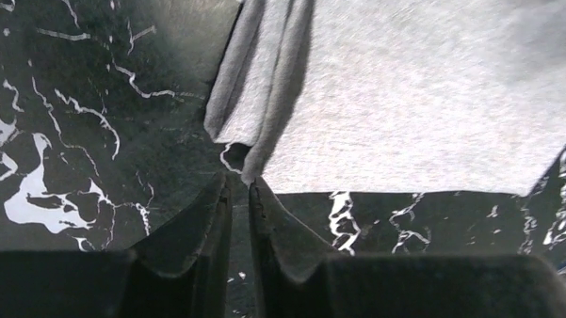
[INFO] jaw tip to the grey cloth seen at (420, 70) distance: 122 mm.
